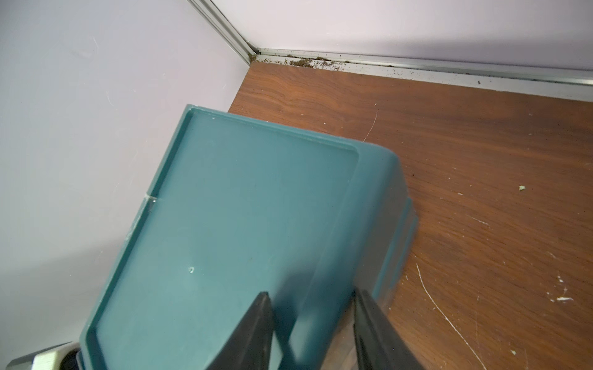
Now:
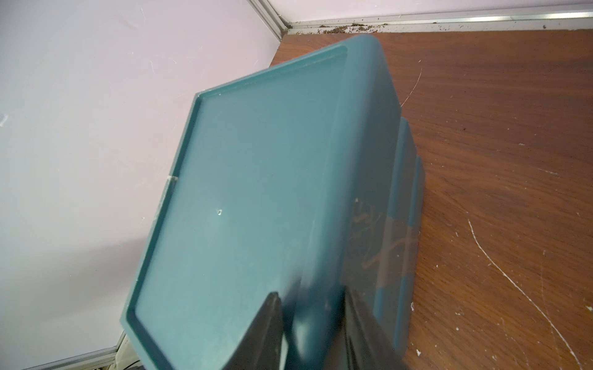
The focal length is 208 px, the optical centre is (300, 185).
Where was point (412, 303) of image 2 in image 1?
hidden
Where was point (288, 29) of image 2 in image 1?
[257, 54]
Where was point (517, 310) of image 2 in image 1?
[457, 354]
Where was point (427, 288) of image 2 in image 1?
hidden
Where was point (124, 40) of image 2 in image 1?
[73, 68]
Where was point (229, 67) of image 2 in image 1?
[195, 92]
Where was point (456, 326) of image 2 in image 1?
out of view
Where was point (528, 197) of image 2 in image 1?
[465, 244]
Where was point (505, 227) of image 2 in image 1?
[447, 273]
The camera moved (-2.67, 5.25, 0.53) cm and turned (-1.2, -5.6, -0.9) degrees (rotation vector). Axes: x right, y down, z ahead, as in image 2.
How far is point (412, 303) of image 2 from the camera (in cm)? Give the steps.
Same point in image 1: hidden, so can't triangulate
Depth ≈ 25.0 cm
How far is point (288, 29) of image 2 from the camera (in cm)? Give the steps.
Same point in image 1: (257, 54)
Lens distortion: small, but non-square pixels can throw off triangulation
Depth ≈ 58.8 cm
